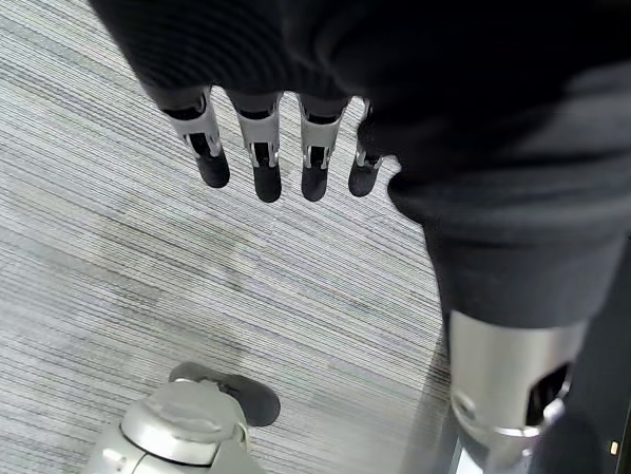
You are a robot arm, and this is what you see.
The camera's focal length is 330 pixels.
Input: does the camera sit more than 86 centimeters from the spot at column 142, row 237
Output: No
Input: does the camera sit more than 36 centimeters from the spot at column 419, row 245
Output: Yes
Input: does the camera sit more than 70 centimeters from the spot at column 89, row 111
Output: No
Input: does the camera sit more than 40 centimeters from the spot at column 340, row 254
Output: Yes
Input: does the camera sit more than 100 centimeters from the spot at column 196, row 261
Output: No
